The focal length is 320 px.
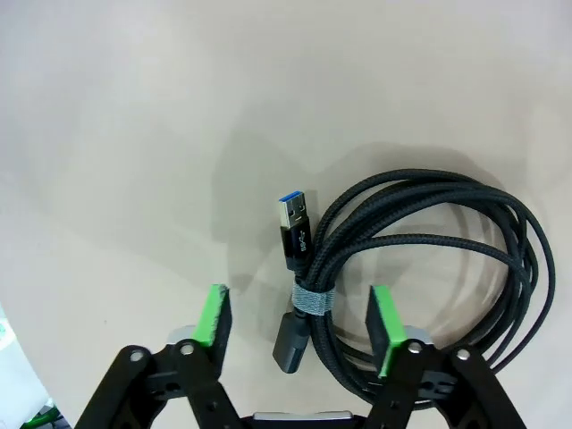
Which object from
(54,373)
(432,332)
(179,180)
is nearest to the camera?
(179,180)

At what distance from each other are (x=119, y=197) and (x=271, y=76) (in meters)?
0.097

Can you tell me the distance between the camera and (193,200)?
15.0 cm

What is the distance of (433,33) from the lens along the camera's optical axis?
120mm

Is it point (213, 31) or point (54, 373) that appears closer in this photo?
point (213, 31)

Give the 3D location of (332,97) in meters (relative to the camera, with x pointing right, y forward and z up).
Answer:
(0.019, 0.133, 0.054)

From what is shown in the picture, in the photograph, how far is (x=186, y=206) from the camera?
0.497ft

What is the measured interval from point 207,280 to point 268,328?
4.2 cm

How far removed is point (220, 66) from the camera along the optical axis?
131 mm

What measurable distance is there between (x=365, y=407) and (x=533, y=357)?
0.132 m

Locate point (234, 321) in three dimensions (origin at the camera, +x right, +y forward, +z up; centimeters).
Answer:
(-2.9, 17.0, -5.4)

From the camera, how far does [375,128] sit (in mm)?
136

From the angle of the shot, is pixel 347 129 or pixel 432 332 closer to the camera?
pixel 347 129

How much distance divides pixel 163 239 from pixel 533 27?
0.750 feet

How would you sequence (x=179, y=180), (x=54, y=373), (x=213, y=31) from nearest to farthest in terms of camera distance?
(x=213, y=31) < (x=179, y=180) < (x=54, y=373)

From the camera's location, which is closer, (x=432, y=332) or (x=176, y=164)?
(x=176, y=164)

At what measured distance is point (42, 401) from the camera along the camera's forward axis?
36.0cm

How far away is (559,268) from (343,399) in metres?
0.165

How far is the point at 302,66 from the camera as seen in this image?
0.424ft

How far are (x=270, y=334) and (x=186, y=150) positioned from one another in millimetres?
106

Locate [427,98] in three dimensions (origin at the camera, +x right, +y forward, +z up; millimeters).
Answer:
(63, 130, 56)

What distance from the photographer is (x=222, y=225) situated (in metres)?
0.154

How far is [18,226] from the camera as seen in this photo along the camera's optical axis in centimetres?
16.2
